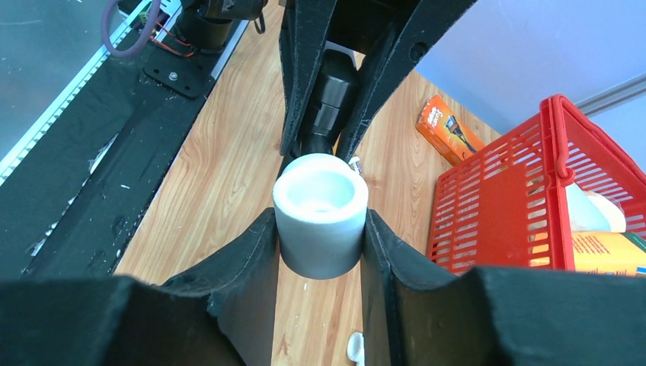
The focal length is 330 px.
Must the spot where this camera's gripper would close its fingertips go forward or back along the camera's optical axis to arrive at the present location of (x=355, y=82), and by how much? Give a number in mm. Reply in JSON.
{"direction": "forward", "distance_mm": 30}

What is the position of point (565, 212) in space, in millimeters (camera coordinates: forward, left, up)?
(357, -271, -34)

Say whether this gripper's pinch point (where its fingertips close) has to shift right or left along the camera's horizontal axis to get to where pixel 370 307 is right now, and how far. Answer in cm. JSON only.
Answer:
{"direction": "right", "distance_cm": 2.2}

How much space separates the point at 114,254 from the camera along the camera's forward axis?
329 mm

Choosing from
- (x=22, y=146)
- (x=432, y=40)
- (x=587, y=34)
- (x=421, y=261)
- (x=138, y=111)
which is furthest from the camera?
(x=587, y=34)

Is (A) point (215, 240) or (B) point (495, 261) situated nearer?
(A) point (215, 240)

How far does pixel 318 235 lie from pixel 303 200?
1.9 cm

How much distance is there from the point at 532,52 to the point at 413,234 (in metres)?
0.475

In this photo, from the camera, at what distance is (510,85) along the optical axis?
750 millimetres

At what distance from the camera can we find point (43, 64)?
34.8 cm

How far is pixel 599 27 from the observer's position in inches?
23.93

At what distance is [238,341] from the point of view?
69mm

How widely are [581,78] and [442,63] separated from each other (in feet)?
0.963

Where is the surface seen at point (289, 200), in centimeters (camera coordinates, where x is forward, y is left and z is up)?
(11.5, 1.0, -0.7)

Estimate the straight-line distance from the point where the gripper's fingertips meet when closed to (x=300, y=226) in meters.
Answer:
0.041

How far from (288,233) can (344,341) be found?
1.207 feet

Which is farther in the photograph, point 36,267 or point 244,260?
point 36,267

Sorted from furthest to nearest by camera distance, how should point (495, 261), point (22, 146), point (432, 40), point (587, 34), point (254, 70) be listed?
point (587, 34) > point (254, 70) > point (495, 261) > point (22, 146) > point (432, 40)

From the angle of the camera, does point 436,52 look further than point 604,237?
Yes

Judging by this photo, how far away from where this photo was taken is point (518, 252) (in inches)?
15.28

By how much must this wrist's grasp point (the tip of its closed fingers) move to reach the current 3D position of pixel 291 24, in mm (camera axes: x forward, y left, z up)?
(18, 9, 98)

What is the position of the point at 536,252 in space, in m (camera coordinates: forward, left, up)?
(0.379, -0.254, -0.083)

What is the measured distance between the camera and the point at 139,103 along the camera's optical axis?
386 mm

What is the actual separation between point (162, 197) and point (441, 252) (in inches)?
16.13

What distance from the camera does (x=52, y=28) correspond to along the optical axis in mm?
364

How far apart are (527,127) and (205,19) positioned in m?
0.462

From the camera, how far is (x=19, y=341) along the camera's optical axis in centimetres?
3.1
